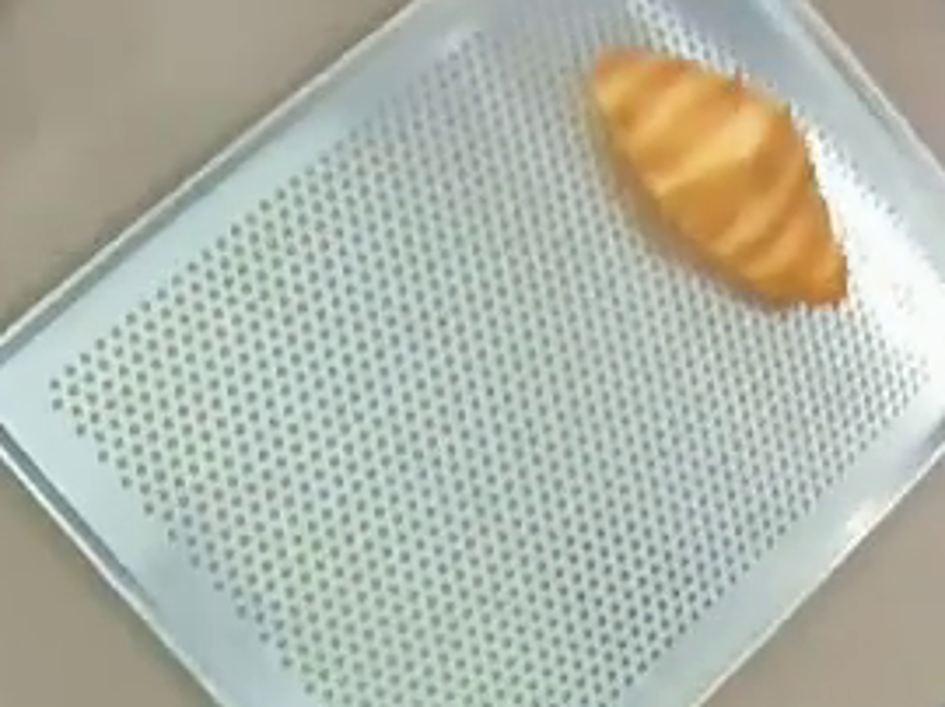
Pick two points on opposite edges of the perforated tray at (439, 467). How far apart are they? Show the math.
True size ≈ 30.7 cm
Edge pixels: (294, 100), (758, 642)
Size in pixels = √((758 - 294)² + (642 - 100)²) = 713 px
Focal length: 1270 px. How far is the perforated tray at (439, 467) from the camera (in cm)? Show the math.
Depth = focal length × true size / size in pixels = 1270 × 30.7 / 713 = 54.7 cm
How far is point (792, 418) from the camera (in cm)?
54.0
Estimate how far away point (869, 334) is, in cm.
54.8
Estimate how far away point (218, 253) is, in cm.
51.0
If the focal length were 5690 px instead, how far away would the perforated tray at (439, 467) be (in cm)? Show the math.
Depth = focal length × true size / size in pixels = 5690 × 30.7 / 713 = 245.0 cm
